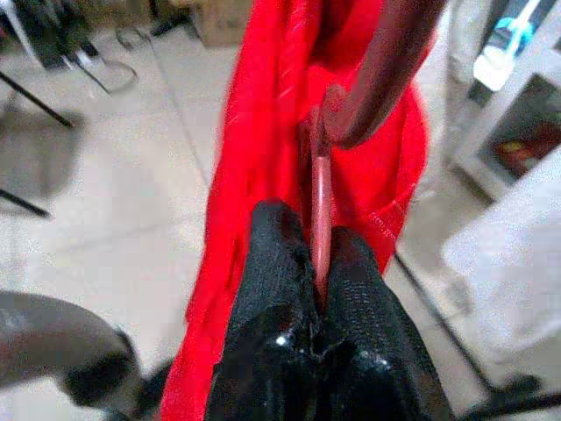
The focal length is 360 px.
**Where along the depth axis is the spot at (286, 231), counting from the camera (inches)?**
3.0 inches.

**Where along the depth axis is the spot at (501, 302), counting from the camera (inches)?**
22.8 inches.

**Where along the depth axis is the spot at (103, 252), counting from the camera (inches)?**
35.7 inches.

**Where along the depth axis is the spot at (318, 159), counting from the camera (inches)?**
3.4 inches.

**Where along the depth axis is the spot at (299, 293), counting from the camera (inches)?**
2.4 inches.

**Where along the depth axis is the spot at (326, 289), counting from the camera (inches)?**
2.7 inches.

**How far is it from the spot at (103, 252) over to the spot at (299, 293) (inches)?**
38.0 inches.

**What's the range from the camera to the spot at (16, 338) (inches)?**
13.3 inches.

